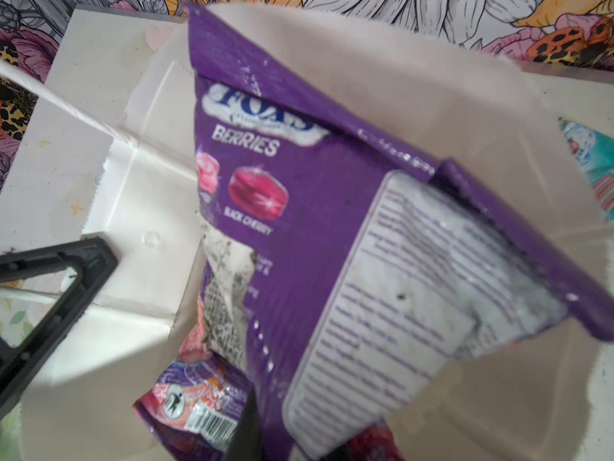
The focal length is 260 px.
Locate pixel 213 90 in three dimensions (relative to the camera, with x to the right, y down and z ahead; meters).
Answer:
(-0.029, -0.040, 0.078)

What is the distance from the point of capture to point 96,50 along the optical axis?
448 millimetres

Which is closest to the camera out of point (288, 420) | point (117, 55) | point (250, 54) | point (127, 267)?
point (288, 420)

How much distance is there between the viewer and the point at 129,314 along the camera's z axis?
0.398 ft

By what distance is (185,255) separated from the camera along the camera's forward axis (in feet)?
0.437

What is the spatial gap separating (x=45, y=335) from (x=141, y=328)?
0.037 m

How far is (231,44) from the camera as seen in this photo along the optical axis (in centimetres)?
7.5

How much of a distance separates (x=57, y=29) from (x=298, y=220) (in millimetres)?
769

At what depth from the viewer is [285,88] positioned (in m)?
0.070

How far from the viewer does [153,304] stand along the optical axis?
12.7 cm

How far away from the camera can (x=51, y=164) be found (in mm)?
406

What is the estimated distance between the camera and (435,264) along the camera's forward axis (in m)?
0.059

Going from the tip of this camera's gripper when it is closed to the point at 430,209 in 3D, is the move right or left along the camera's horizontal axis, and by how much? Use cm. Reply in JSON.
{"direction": "right", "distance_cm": 3.7}

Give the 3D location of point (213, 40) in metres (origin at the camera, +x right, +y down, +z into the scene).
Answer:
(-0.028, -0.051, 0.076)

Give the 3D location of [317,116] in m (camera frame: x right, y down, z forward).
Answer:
(0.002, -0.027, 0.069)

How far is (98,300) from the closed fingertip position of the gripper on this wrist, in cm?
9.8

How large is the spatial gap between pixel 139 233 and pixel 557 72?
1.862 feet

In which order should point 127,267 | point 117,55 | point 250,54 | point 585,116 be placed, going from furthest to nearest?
point 117,55 > point 585,116 > point 127,267 > point 250,54

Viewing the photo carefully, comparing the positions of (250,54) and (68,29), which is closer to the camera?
(250,54)

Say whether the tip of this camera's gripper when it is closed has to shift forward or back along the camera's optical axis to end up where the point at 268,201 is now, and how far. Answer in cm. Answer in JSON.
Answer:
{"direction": "back", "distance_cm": 2.5}

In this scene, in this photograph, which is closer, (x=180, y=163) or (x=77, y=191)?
(x=180, y=163)

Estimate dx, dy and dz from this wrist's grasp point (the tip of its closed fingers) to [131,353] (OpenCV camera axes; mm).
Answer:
(-81, 3, 31)

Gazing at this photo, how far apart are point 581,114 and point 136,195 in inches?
21.07

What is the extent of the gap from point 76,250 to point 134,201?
0.103 feet

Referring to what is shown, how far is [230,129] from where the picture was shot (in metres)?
0.073

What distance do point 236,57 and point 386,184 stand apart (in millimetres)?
54

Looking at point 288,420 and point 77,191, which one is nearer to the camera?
point 288,420
